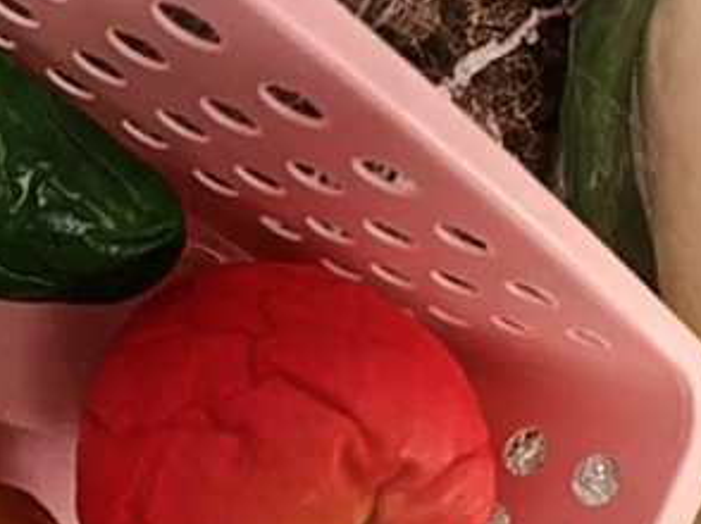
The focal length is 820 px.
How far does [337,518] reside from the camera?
0.340 ft

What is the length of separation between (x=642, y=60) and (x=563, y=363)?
0.08 m

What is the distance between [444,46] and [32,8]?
11.3cm

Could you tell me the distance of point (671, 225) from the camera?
0.17 m

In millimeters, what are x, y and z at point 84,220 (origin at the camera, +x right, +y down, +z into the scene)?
(-37, -6, 110)

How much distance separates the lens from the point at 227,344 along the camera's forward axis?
0.11m

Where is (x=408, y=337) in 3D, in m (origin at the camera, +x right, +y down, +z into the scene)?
(0.008, 0.010, 0.114)

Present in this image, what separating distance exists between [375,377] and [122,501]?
0.04 meters

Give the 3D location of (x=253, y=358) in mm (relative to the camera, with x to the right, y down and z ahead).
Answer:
(-12, 12, 105)

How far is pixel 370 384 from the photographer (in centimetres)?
10.4

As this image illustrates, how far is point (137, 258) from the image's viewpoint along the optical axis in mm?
119

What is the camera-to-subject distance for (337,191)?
105 mm

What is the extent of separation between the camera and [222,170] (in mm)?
117

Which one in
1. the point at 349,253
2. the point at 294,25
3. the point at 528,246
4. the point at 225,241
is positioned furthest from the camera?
the point at 225,241

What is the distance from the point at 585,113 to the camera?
184 mm

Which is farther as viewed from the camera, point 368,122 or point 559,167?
point 559,167

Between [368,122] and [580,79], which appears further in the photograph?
[580,79]

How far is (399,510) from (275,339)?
0.095ft

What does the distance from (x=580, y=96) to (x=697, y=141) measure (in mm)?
32

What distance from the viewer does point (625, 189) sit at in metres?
0.18

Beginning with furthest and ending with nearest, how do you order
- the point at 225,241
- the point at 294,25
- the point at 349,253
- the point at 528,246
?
the point at 225,241, the point at 349,253, the point at 528,246, the point at 294,25

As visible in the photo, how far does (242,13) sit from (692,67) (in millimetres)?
126

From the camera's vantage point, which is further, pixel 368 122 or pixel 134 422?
pixel 134 422
